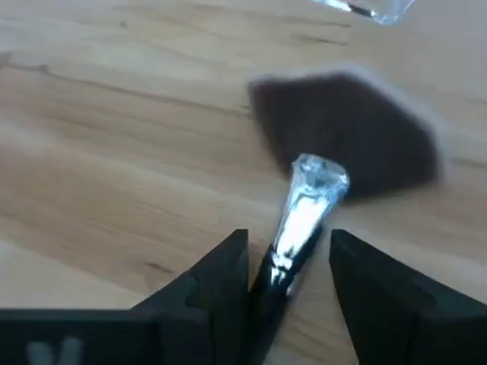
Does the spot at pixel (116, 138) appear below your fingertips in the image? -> no
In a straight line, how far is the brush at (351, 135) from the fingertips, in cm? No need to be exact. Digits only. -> 4
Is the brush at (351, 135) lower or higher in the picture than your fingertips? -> higher
